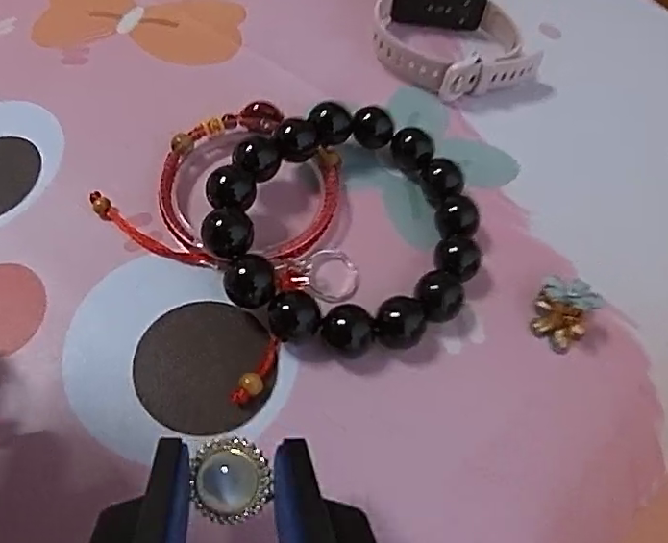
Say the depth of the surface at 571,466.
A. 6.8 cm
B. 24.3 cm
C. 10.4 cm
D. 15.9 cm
D. 15.9 cm

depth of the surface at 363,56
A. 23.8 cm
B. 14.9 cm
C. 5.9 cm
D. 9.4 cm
A. 23.8 cm

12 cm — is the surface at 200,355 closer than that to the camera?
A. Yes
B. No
B. No

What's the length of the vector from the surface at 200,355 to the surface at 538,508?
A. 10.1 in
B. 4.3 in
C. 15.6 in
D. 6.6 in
B. 4.3 in

